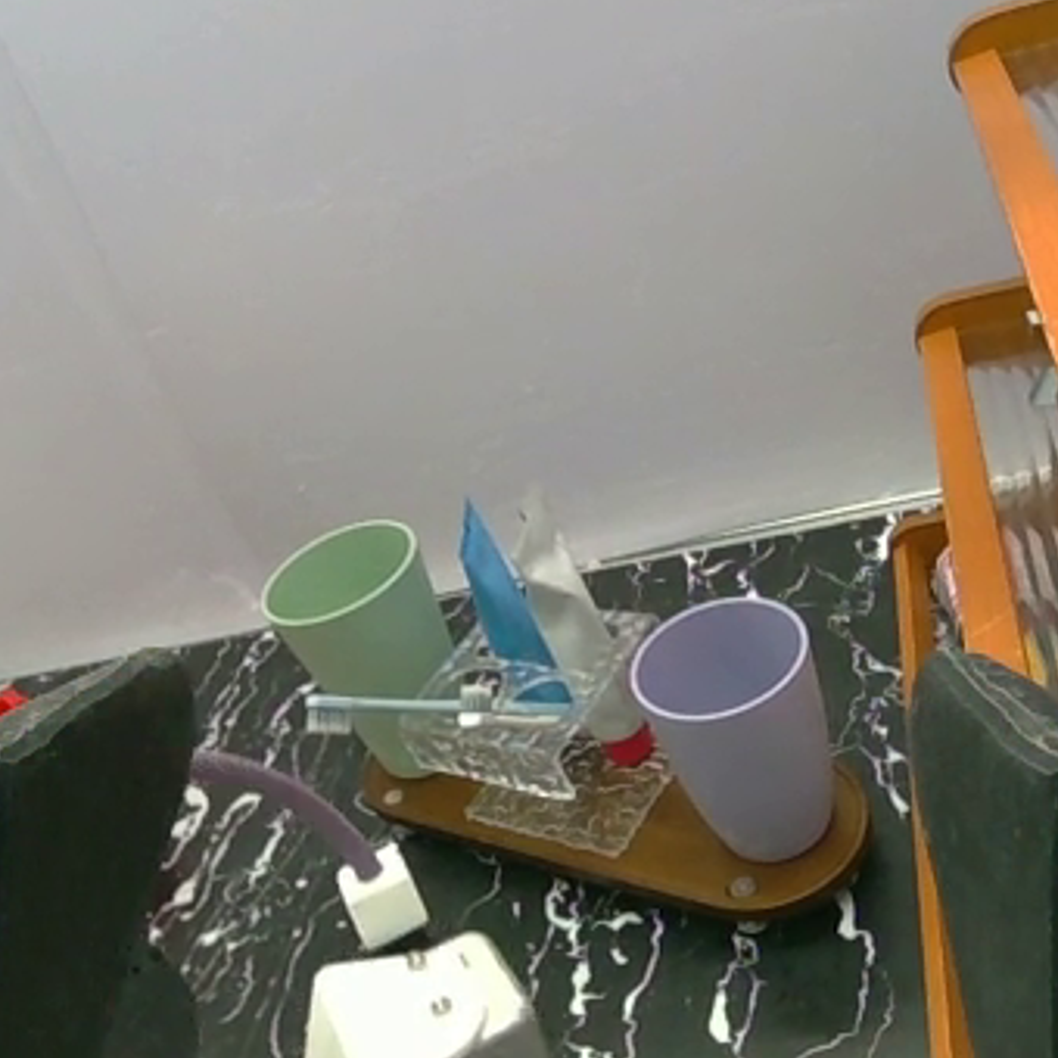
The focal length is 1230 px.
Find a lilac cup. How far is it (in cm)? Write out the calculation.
Location: (726, 664)
Edge pixels: (707, 606), (765, 860)
Apparent size = √((765 − 707)² + (860 − 606)²) = 261 px
True size ≈ 11.7 cm
Depth = focal length × true size / apparent size = 1230 × 11.7 / 261 = 55.1 cm
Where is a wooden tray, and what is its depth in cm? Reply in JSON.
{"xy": [679, 863], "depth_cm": 57.6}
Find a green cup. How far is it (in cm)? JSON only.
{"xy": [325, 617], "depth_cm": 61.0}
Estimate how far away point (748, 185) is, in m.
0.735
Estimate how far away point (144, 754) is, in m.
0.131
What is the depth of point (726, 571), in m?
0.804
